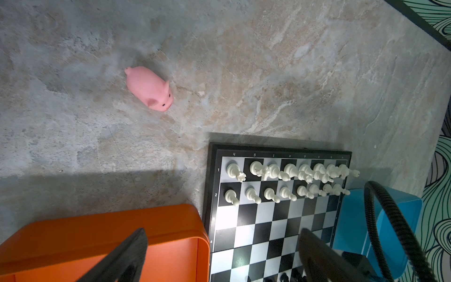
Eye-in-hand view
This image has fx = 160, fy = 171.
If you cut the photo in half but wanted to keep the pink pig toy, which half would you keep, left or right? Answer: Left.
To centre the pink pig toy in view, should the wrist camera pan left or right? Answer: Left.
